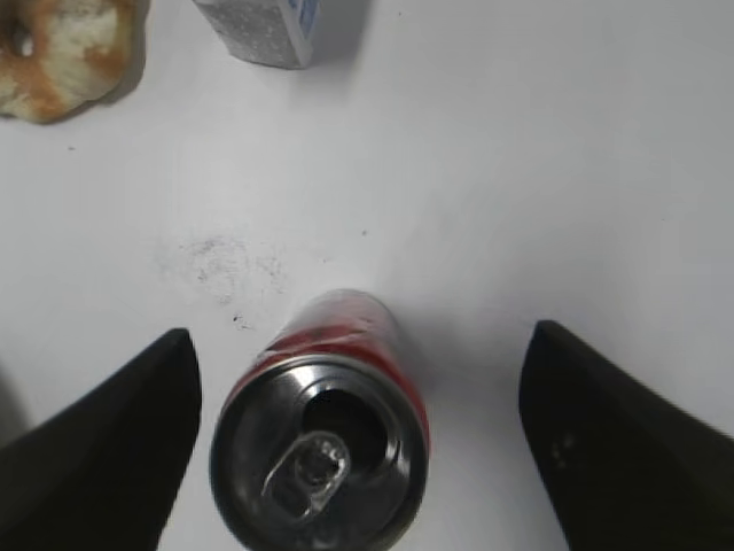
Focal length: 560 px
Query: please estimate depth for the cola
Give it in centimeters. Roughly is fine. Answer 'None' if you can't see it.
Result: 13 centimetres.
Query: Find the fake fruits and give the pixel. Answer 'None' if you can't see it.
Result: None
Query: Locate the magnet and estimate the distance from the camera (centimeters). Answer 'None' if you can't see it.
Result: None
